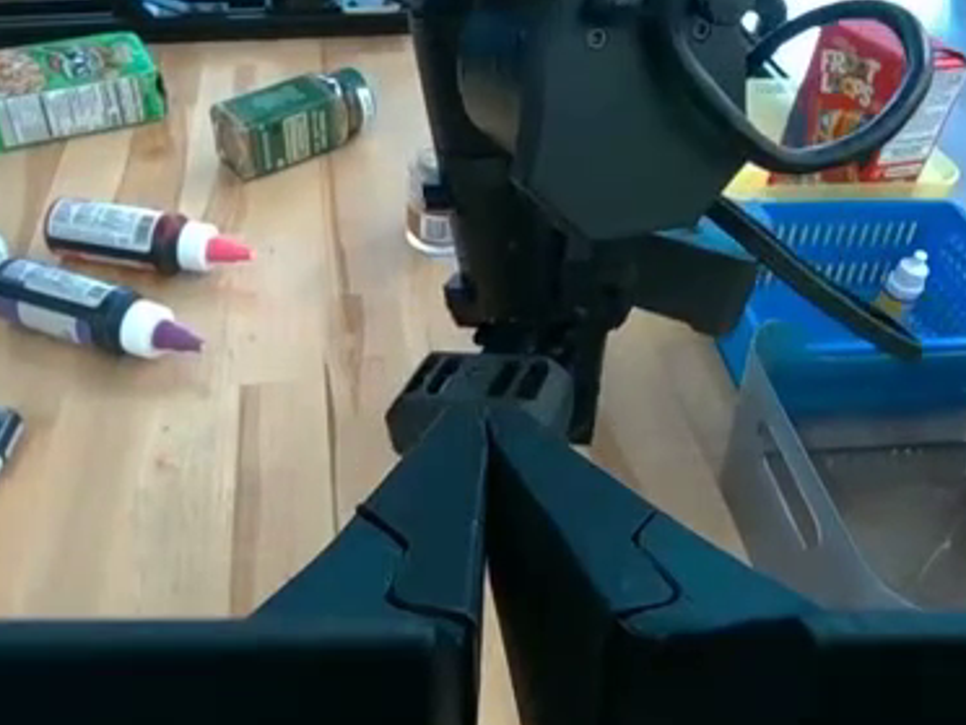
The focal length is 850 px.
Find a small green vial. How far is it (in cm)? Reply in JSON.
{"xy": [286, 120], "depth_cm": 55.7}
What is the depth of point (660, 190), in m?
0.212
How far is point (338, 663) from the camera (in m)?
0.035
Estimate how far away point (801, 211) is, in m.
0.456
